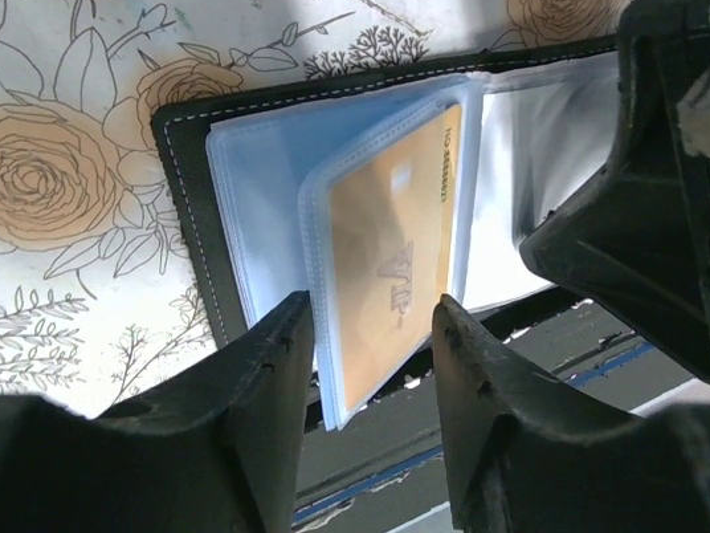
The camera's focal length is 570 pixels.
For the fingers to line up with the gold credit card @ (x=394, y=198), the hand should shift 0.6 cm right.
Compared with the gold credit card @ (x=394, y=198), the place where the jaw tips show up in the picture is lower.
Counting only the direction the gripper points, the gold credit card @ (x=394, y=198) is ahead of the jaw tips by 3.0 cm.
